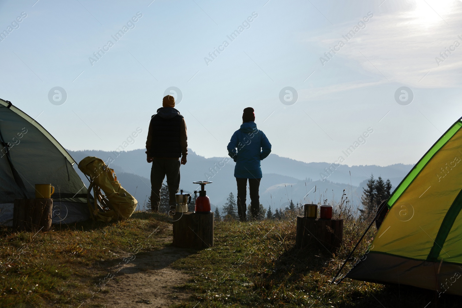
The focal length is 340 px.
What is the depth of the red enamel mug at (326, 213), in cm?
537.1
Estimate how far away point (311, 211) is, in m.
5.406
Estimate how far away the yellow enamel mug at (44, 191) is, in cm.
558.6
